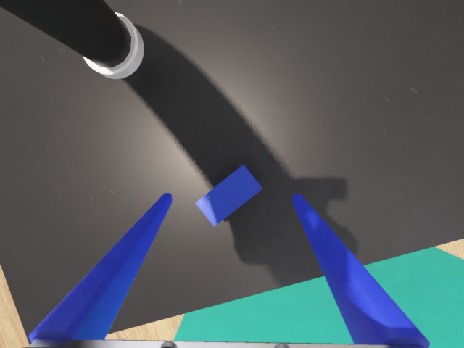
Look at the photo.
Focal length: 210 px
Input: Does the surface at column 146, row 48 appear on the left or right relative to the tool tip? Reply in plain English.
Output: My answer: left.
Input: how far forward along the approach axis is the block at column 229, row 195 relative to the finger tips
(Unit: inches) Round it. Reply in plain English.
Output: Something like 3 in.
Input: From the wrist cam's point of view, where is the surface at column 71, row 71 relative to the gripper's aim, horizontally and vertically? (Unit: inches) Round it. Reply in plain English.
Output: Needs 10 in to the left and 4 in up to point at the surface at column 71, row 71.
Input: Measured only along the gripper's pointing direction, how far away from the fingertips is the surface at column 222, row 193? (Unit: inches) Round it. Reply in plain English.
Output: Looks like 3 in.
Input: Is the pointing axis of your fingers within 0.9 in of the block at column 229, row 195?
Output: No
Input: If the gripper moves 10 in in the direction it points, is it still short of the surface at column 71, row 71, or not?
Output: No
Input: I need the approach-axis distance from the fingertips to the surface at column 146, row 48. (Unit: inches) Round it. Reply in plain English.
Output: That'd be 8 in.
